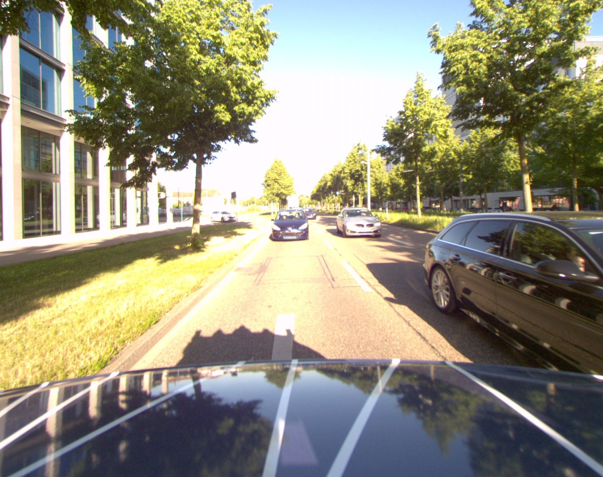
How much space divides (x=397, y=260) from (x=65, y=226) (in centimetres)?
2033

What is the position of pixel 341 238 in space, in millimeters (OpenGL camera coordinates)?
(2035, 50, -15306)

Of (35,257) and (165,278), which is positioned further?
(35,257)

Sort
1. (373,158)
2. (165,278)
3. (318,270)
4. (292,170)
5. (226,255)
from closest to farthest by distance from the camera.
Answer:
(165,278) < (318,270) < (226,255) < (373,158) < (292,170)

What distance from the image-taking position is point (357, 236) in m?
16.2

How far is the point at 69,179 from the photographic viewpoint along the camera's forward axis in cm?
1849

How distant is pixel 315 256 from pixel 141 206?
102 feet

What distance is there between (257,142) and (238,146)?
34.4 inches

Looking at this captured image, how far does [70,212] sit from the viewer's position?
18756mm

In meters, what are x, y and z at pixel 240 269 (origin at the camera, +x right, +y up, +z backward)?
(-1.77, -0.86, -8.73)

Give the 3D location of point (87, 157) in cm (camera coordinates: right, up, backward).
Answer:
(-1890, 712, -2541)

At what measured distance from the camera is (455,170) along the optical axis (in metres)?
38.5

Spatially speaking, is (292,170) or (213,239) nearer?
(213,239)

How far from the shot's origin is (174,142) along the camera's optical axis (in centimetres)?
1279

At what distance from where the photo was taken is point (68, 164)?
1836 cm

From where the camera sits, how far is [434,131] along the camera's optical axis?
18933mm

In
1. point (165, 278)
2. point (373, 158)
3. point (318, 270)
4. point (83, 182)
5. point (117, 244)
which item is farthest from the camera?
point (373, 158)

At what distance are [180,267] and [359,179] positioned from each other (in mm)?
35090

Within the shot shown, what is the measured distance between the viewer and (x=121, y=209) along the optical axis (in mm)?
30219

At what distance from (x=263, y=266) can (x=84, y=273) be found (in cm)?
473

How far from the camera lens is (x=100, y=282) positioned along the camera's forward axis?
685 cm

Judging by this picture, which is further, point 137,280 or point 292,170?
point 292,170

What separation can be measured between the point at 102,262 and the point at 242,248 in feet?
14.6
